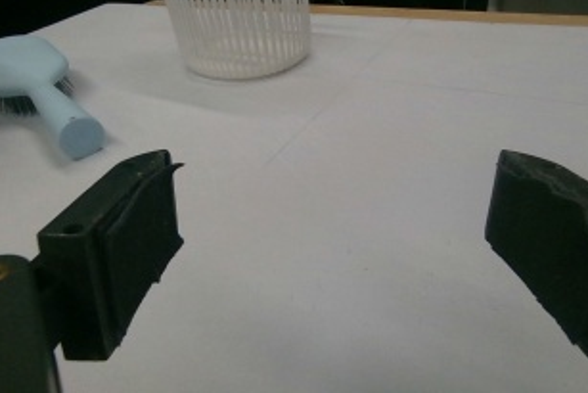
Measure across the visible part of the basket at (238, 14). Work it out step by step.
True size ~ 11.6 cm
Edges: (170, 10), (307, 1)
Apparent size = sqrt((307 - 170)**2 + (10 - 1)**2) = 137 px
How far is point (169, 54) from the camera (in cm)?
44.4
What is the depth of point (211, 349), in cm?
15.9
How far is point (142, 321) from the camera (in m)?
0.173
